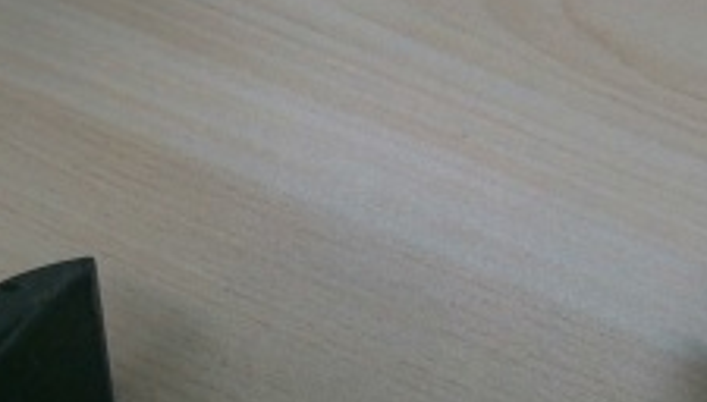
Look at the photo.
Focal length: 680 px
- Let me know the depth of the spot at <271, 208>. In mm, please. A rough figure will do.
= 113
- Tell me how far into the scene the spot at <362, 387> sits, measured from the camera. In mm, please. A rough figure will do.
= 97
- Tell me the distance between the camera and the spot at <120, 306>. In mm, please. A rough figure will do.
= 105
- What is the distance between the camera and the spot at <428, 80> (mm)? A rough figure will do.
= 126
- distance camera the spot at <545, 293>
In mm, please. A rough figure will do.
= 104
- Report the depth value at the spot at <174, 293>. In mm, please. A rough figure will do.
= 106
- 200 millimetres: is the spot at <318, 271> farther than that from the camera? Return a boolean.
= false
